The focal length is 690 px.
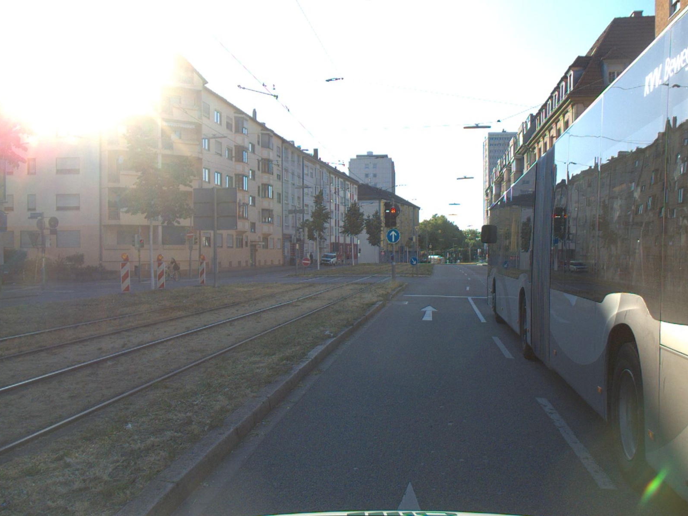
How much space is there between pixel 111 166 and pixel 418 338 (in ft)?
160

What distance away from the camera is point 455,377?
8.73 m

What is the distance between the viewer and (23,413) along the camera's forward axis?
668cm

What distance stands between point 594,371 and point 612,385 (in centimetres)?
63

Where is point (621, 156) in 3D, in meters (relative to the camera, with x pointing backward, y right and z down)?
(-5.09, 2.06, -0.72)

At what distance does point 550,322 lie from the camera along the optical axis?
27.6 ft

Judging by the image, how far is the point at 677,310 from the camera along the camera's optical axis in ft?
12.4

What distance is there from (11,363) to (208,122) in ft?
182

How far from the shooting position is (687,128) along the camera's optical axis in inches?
146

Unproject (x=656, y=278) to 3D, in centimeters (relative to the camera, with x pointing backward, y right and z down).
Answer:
(-419, 191, 12)

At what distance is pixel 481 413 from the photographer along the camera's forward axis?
22.2ft

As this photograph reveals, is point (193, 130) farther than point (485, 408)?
Yes

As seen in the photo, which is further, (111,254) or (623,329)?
(111,254)

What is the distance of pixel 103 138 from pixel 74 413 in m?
52.3

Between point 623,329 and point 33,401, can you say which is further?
point 33,401

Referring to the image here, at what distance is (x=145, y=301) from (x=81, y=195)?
37.6m

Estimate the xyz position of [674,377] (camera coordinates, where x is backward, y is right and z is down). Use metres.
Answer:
(-3.85, 1.86, 0.64)

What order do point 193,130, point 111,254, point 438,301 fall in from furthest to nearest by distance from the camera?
point 193,130 > point 111,254 > point 438,301

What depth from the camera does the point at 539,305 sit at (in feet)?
30.7

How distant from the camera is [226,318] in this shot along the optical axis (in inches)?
653

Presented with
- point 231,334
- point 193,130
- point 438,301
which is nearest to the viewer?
point 231,334

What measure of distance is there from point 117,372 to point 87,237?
4998 cm

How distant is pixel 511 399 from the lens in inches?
291
